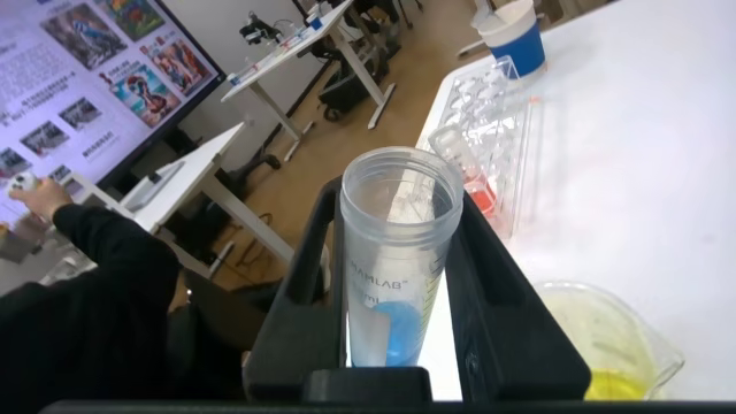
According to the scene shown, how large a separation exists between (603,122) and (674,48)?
0.126 metres

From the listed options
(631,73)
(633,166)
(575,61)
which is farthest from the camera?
(575,61)

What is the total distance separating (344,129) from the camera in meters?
2.930

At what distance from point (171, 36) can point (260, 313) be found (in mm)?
2763

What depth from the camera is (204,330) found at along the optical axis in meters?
0.791

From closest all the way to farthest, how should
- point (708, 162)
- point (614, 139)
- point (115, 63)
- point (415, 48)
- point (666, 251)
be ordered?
1. point (666, 251)
2. point (708, 162)
3. point (614, 139)
4. point (115, 63)
5. point (415, 48)

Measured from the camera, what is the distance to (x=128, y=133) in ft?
8.309

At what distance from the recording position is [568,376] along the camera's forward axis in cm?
7.6

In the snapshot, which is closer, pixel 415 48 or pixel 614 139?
pixel 614 139

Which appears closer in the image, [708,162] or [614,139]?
[708,162]

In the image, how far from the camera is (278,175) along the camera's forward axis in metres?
3.076

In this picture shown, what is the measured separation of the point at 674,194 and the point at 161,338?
0.745m

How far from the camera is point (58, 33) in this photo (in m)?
2.341

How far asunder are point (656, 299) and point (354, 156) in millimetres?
2254

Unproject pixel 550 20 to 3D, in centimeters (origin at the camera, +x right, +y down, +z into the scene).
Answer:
(107.2, -105.5, 209.2)

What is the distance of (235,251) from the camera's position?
2.558 metres

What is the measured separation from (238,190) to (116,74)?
117.0cm

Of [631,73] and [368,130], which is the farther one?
[368,130]

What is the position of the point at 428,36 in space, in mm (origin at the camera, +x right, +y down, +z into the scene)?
(612, -1551, 3386)

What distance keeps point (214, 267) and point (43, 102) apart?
1.423 m

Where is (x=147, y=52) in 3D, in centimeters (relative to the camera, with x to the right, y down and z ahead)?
(-159.2, -114.3, 274.3)

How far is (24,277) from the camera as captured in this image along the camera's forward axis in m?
2.050

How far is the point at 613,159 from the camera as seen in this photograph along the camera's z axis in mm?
360
